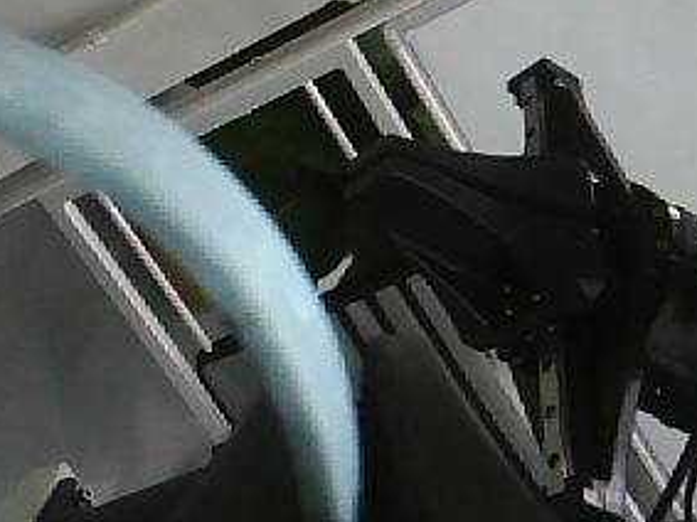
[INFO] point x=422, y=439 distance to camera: 0.096 m
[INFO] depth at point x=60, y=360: 1.847 m
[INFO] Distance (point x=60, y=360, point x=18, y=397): 0.121 m
